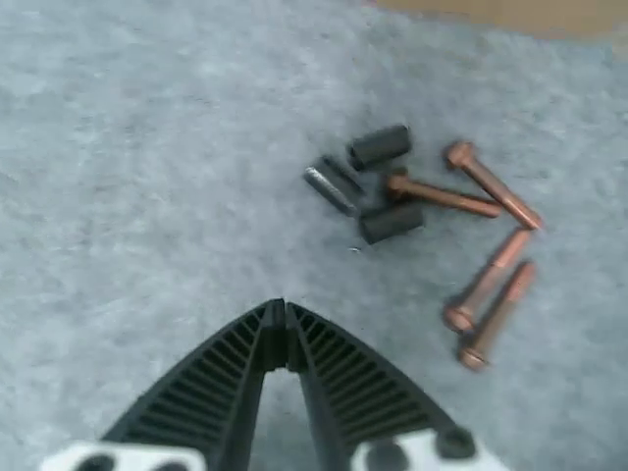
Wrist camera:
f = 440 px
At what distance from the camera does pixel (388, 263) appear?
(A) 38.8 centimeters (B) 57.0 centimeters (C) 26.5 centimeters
C
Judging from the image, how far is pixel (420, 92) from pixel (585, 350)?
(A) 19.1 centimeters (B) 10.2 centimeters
A
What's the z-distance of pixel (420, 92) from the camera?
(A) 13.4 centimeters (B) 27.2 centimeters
B
